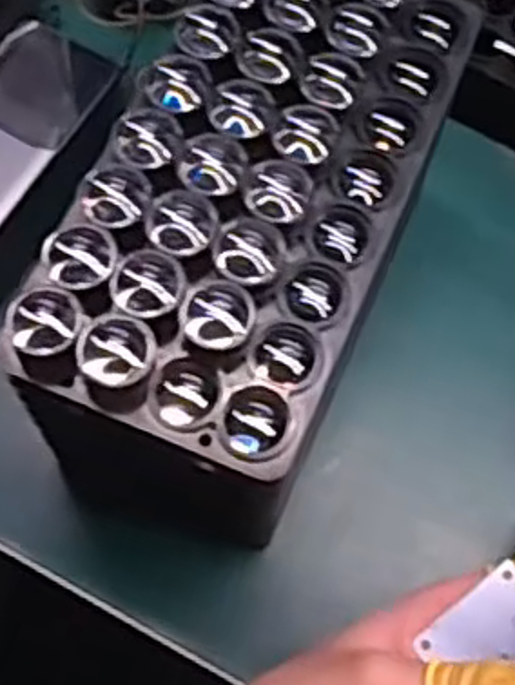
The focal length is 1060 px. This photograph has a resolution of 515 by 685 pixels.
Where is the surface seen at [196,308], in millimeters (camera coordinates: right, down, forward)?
(-19, -11, 335)

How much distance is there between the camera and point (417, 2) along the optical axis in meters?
0.385

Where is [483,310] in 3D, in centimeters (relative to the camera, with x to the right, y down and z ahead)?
(12.2, -1.7, 56.2)

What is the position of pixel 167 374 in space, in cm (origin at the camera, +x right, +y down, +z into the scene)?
(-2.8, 1.0, 34.0)

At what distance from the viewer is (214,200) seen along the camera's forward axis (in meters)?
0.346

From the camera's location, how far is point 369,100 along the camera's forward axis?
14.65 inches

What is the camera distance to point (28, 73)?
473mm

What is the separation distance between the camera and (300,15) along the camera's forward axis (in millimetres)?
371

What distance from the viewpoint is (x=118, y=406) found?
346mm

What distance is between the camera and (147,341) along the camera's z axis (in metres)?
0.327

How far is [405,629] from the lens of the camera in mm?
359

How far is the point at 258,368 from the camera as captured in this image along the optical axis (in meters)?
0.345
